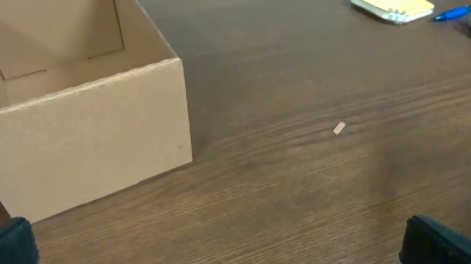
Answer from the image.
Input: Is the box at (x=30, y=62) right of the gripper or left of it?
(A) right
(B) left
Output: (B) left
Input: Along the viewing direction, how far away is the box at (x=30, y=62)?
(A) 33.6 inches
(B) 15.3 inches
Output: (B) 15.3 inches
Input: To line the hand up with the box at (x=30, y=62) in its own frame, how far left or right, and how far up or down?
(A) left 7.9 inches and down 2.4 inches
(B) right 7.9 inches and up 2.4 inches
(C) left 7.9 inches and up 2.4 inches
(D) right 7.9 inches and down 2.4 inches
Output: (A) left 7.9 inches and down 2.4 inches
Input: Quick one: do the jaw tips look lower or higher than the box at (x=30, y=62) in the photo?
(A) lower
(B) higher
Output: (A) lower
